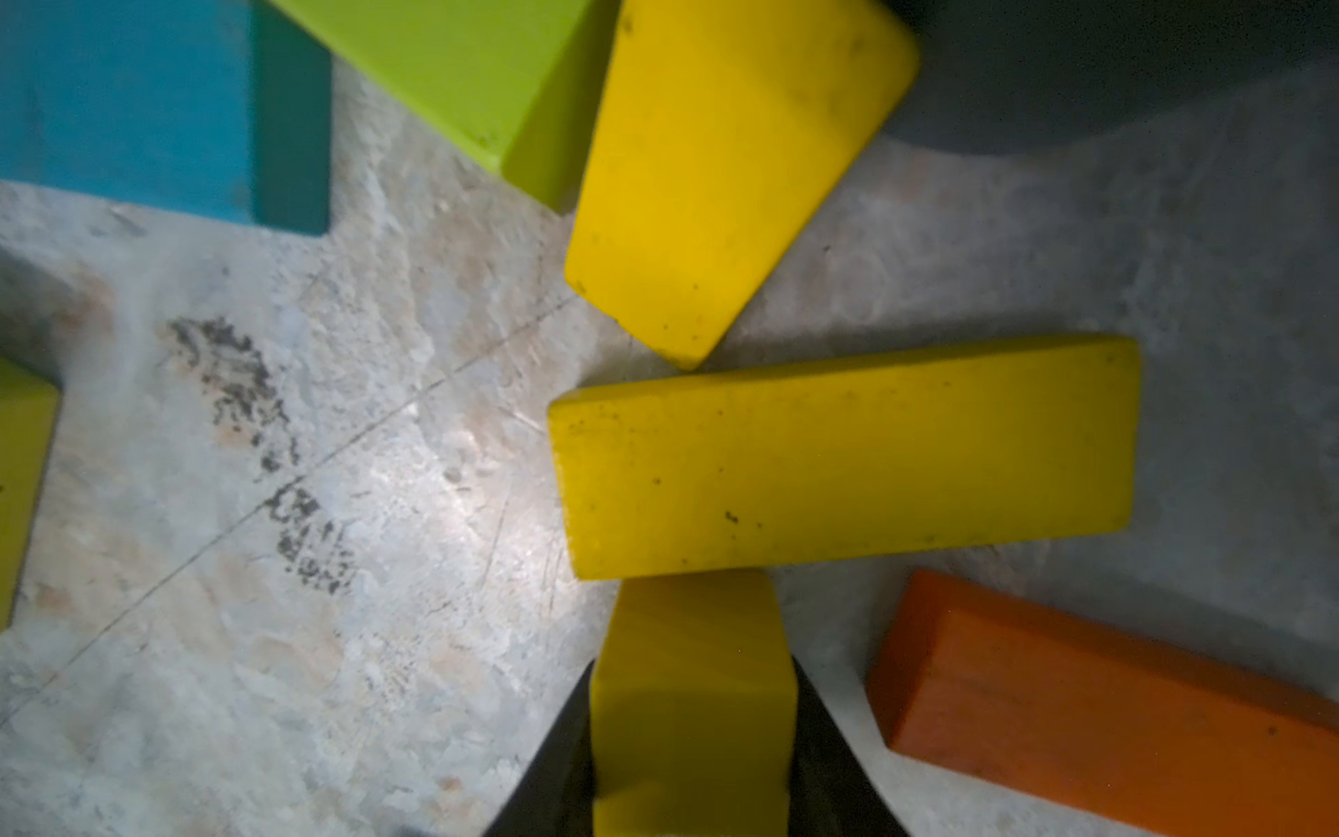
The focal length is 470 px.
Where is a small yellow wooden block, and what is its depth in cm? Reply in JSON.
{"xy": [657, 742], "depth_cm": 6.7}
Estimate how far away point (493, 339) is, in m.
0.087
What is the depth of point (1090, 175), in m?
0.079
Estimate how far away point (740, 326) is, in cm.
8.5
